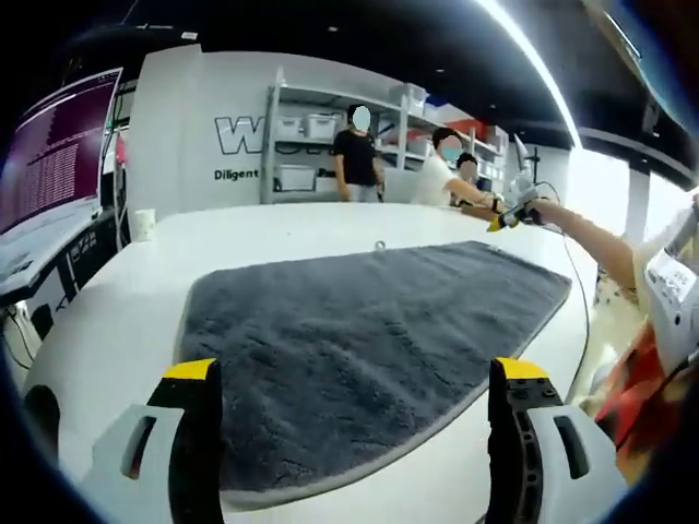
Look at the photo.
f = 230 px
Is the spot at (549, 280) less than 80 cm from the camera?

yes

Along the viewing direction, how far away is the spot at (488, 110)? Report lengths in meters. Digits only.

3.35

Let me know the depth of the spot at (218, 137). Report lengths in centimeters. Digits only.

203

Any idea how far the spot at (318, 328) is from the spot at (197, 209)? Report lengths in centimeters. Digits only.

269

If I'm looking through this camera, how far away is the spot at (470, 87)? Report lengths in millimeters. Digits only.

2666

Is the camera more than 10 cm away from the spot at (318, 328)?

yes

